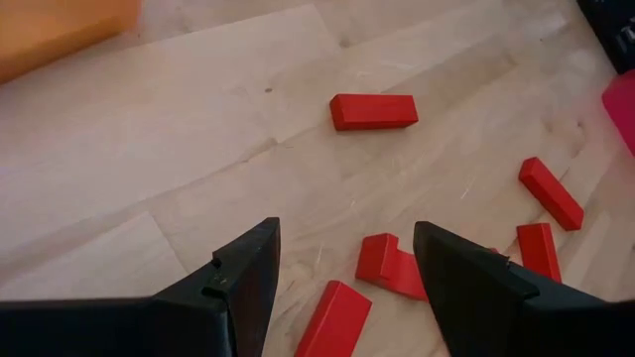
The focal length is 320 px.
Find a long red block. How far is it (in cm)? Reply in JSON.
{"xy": [543, 184], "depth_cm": 33.8}
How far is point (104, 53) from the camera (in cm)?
19.1
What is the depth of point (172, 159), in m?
0.193
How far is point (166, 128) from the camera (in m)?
0.196
